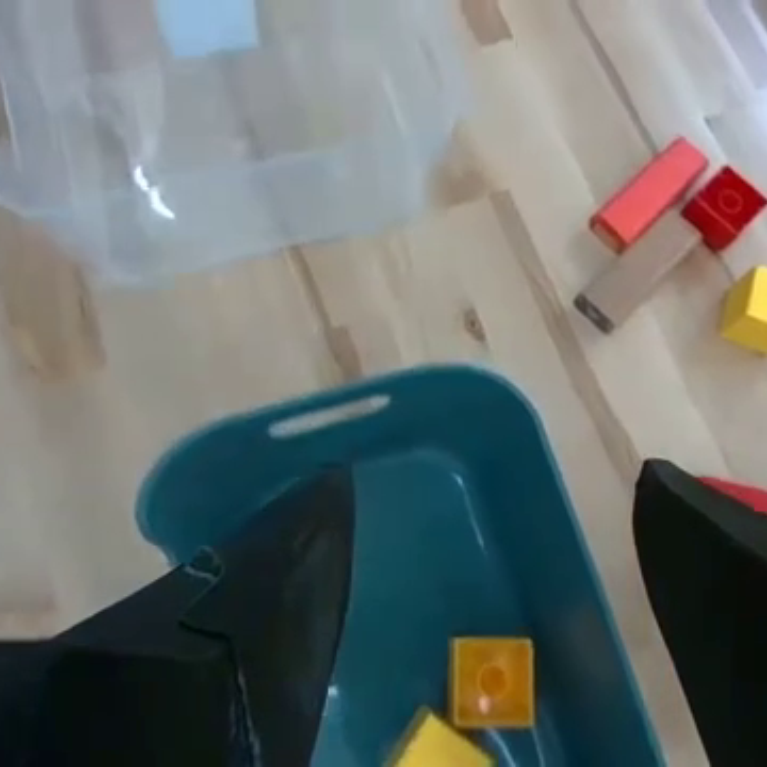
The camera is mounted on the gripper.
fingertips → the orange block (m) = 0.195
